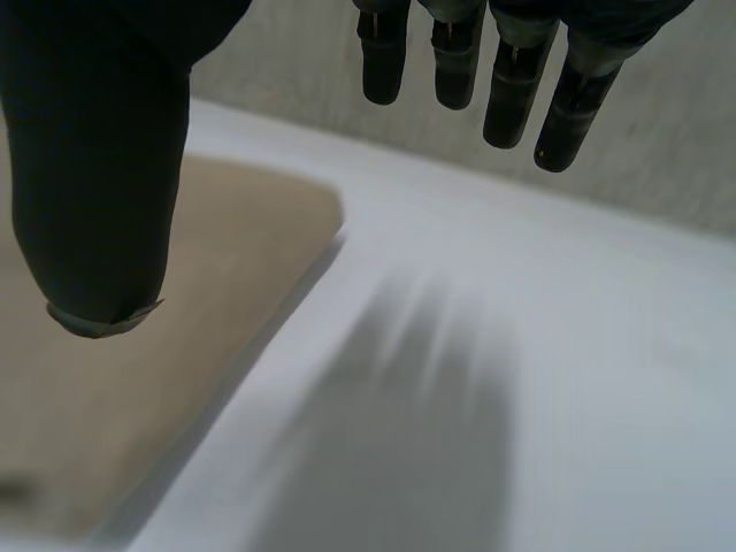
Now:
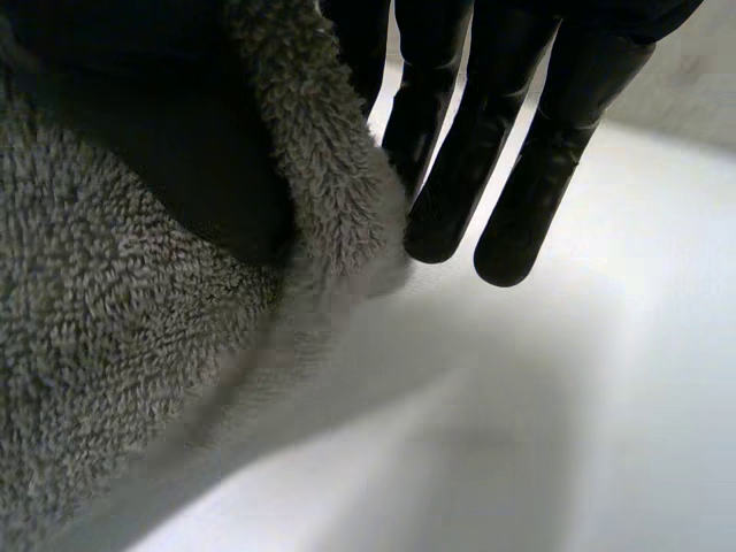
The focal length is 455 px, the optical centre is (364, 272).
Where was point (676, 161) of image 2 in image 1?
[474, 180]
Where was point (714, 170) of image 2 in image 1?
[499, 186]
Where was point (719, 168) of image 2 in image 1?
[502, 184]
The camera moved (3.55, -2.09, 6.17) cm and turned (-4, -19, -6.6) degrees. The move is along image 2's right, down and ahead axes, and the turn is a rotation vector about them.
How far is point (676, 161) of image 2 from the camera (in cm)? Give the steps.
Same point in image 1: (474, 180)
Lens distortion: small
Without the rotation = (474, 180) rotated by (4, 19, 6.6) degrees = (673, 154)
Parallax in y = 154 - 161 = -7 px, too small to triangulate
Depth by eye: about 45.2 cm
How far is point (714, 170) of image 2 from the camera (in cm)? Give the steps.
Same point in image 1: (499, 186)
Lens distortion: small
Without the rotation = (499, 186) rotated by (4, 19, 6.6) degrees = (707, 163)
Parallax in x = 707 - 714 = -7 px, too small to triangulate
Depth by eye: about 44.4 cm
